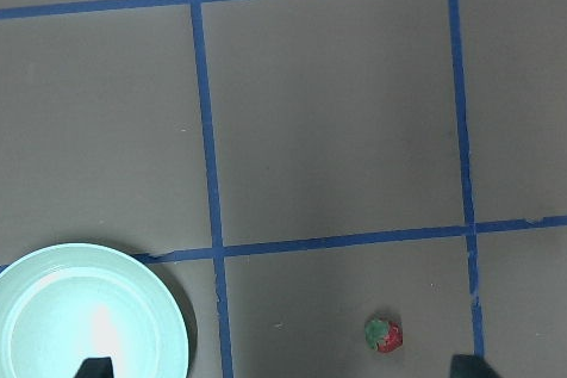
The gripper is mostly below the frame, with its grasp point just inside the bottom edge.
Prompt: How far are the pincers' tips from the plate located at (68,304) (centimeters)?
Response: About 38.7 cm from the plate located at (68,304).

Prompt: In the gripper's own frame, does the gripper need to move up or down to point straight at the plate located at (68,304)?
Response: It's down.

